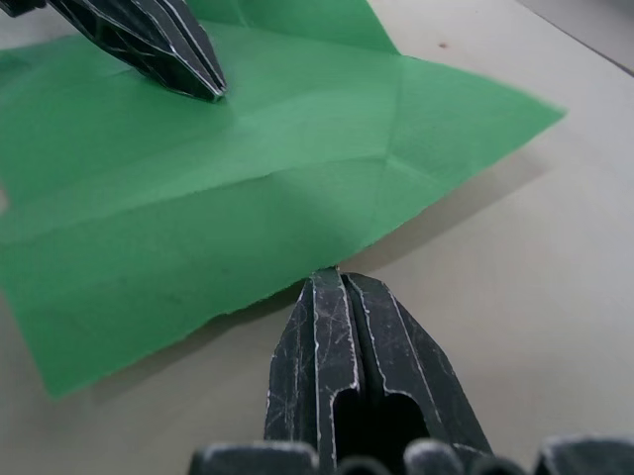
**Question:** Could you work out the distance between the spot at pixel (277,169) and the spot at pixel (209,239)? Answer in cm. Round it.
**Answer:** Straight line: 3cm.

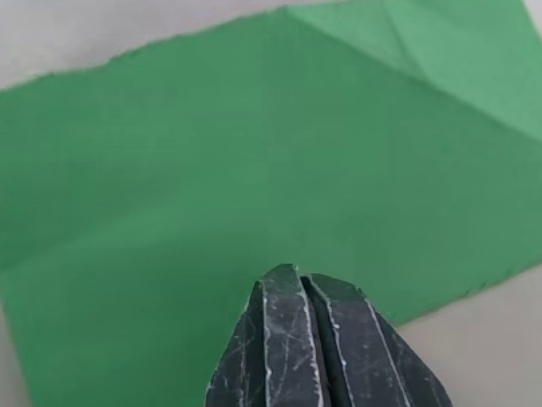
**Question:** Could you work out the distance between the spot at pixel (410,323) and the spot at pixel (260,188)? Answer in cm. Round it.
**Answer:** Straight line: 5cm.

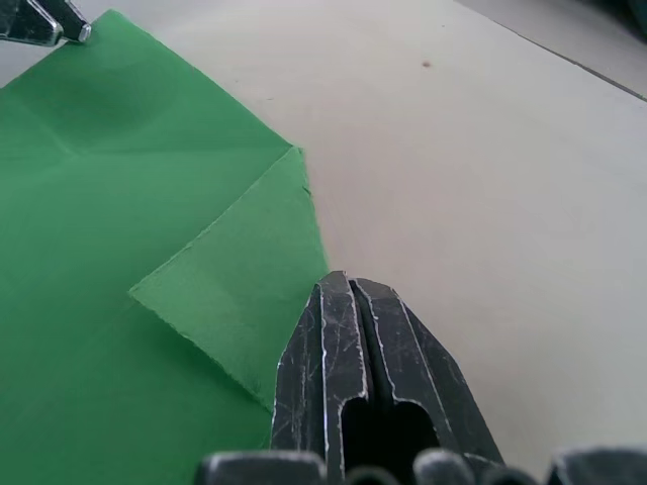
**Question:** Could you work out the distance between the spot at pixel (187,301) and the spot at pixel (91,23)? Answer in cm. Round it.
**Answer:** Straight line: 14cm.

